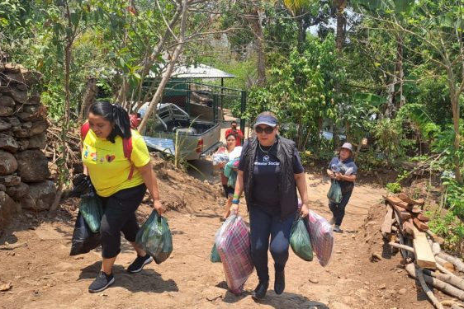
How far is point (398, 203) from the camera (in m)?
6.512
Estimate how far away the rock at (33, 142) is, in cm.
543.4
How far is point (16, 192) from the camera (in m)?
5.164
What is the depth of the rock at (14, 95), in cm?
513.7
